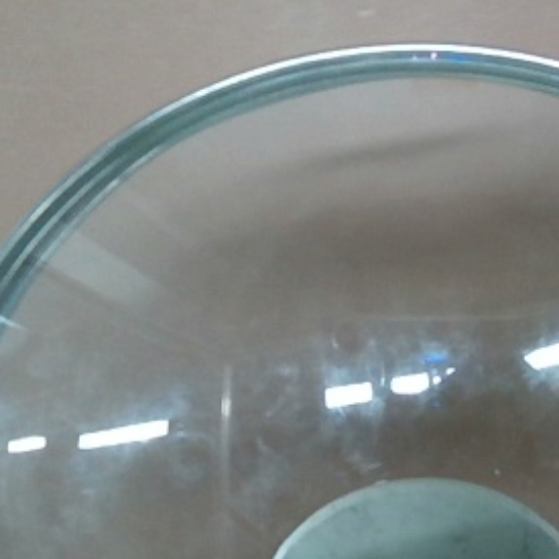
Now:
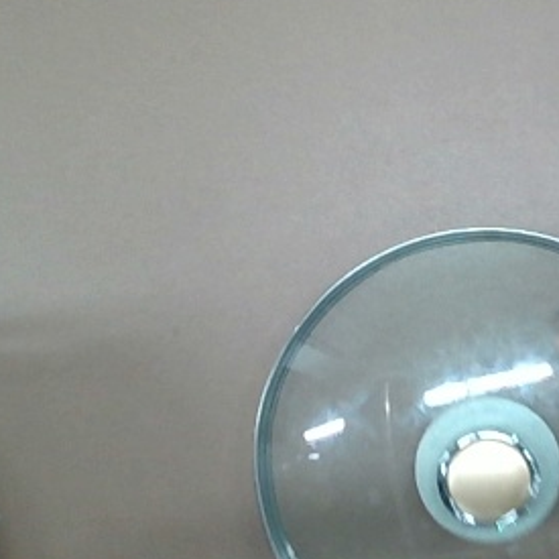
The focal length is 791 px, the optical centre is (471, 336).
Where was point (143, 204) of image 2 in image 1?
out of view
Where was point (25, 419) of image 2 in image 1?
out of view
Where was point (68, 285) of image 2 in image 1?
out of view
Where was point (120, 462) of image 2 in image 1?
out of view
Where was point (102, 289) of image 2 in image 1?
out of view
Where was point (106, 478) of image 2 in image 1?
out of view
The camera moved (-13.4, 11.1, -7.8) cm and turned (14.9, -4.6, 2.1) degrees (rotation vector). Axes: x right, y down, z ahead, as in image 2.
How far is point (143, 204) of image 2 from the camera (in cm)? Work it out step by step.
Same point in image 1: out of view, so can't triangulate
Depth by eye ≈ 41.2 cm
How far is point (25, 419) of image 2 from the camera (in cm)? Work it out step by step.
Same point in image 1: out of view, so can't triangulate
Depth by eye ≈ 41.3 cm
